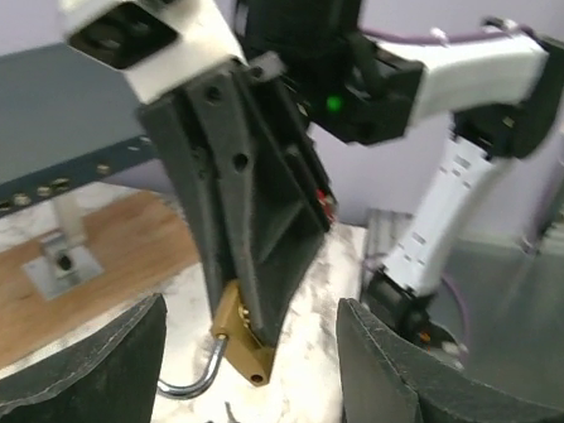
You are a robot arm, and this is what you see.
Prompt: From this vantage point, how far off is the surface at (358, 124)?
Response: 34.4 centimeters.

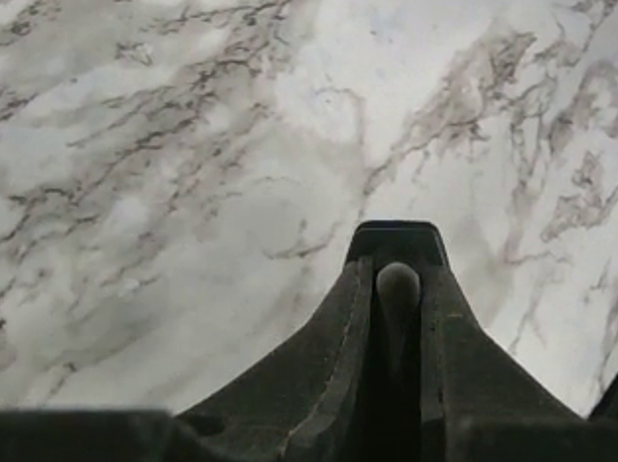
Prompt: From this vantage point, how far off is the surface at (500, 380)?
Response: 8.9 centimeters.

